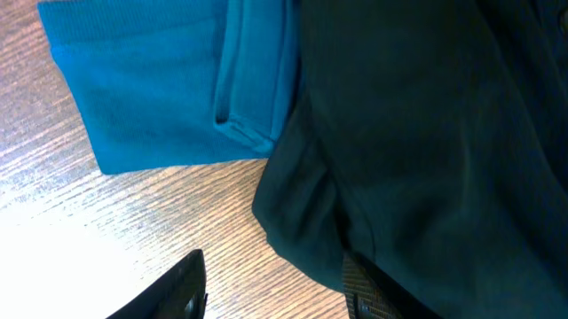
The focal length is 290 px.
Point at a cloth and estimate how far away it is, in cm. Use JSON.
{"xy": [178, 66], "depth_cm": 13.2}
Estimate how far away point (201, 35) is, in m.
0.13
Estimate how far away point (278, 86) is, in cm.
13.0
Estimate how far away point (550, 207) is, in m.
0.14
